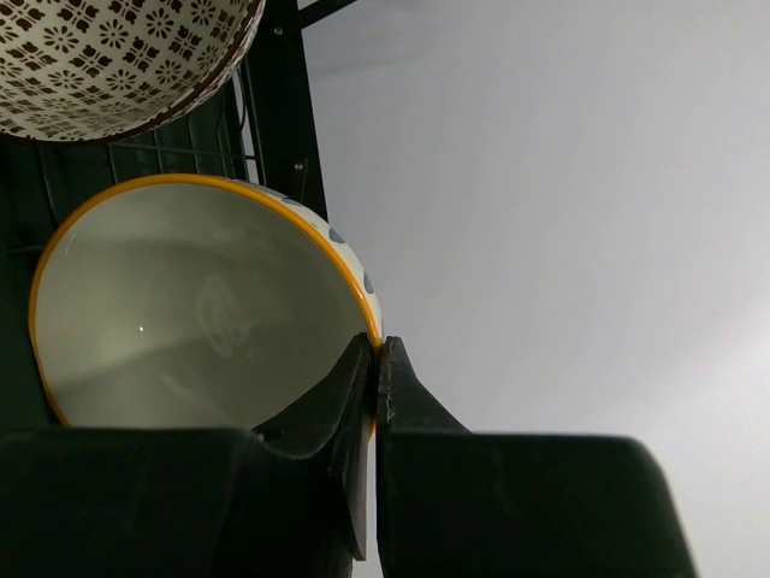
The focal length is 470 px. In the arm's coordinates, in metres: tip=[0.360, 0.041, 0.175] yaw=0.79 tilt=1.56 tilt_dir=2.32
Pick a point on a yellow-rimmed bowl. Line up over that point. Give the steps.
Yellow-rimmed bowl: pixel (179, 301)
Where the gripper would land: (99, 368)
Offset right in the picture ≈ -0.003 m
Offset up in the picture ≈ 0.023 m
Picture right, in the arm's axes = (cos(yaw), sin(yaw)) = (cos(0.79), sin(0.79)) = (0.704, 0.710)
Picture up, in the arm's axes = (-sin(yaw), cos(yaw)) = (-0.710, 0.704)
Move = offset right × picture right + offset up × picture up = -0.003 × (0.704, 0.710) + 0.023 × (-0.710, 0.704) = (-0.018, 0.014) m
Target = tip + move = (0.360, 0.041) + (-0.018, 0.014) = (0.342, 0.055) m
Distance to move = √((-0.018)² + 0.014²) = 0.023 m
Lined up before moving (within 0.02 m)? 0.023 ≥ 0.02, so no
